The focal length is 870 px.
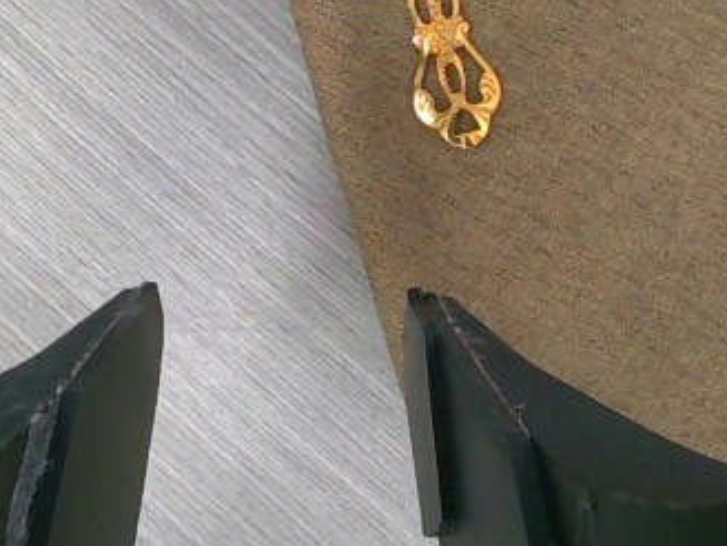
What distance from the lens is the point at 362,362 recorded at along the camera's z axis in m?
0.27

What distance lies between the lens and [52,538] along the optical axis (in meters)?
0.09

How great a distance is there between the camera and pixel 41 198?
0.892 ft

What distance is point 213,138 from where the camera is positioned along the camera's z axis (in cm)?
26.7

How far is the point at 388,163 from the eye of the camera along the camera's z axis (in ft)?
0.86

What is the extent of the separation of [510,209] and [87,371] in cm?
18.2

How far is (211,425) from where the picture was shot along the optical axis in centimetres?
28.0

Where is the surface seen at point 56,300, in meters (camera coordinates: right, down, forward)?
(-0.100, 0.009, 0.276)

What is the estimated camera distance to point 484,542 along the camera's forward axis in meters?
0.10

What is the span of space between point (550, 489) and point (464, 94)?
19.7cm

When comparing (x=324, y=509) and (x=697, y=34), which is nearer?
(x=697, y=34)

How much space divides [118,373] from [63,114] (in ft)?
0.58

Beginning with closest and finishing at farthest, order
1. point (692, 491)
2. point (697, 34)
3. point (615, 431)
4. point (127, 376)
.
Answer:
point (692, 491), point (615, 431), point (127, 376), point (697, 34)

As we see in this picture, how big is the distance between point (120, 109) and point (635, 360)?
17.6 centimetres

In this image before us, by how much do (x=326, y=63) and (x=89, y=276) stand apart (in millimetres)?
102

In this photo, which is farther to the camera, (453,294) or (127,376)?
(453,294)

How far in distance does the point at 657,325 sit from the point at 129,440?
0.617 ft

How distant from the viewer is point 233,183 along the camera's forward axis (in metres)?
0.27

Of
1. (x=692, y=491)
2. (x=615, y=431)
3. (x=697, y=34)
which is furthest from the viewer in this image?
(x=697, y=34)

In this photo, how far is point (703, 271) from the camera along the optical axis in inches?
10.40

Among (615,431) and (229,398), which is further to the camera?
(229,398)

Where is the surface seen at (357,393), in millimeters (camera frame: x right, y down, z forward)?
(-2, 37, 276)

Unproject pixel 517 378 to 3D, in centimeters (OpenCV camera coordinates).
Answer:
(1.8, 1.2, 10.5)
